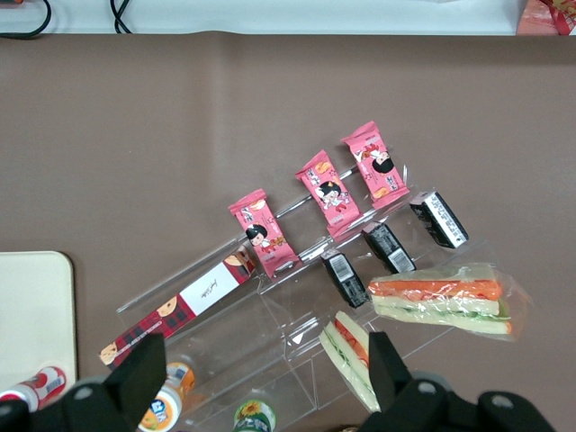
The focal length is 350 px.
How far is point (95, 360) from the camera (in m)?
0.591
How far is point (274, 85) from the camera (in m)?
0.580
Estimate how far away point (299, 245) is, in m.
0.582
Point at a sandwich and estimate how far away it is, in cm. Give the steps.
Pixel: (459, 296)
Edge pixels: (369, 284), (502, 300)
Span in pixels = sqrt((502 - 369)**2 + (300 - 284)**2) = 134 px
Actual span ~ 14.1 cm
Distance = focal length * actual span / span in pixels = 350 * 14.1 / 134 = 36.8 cm
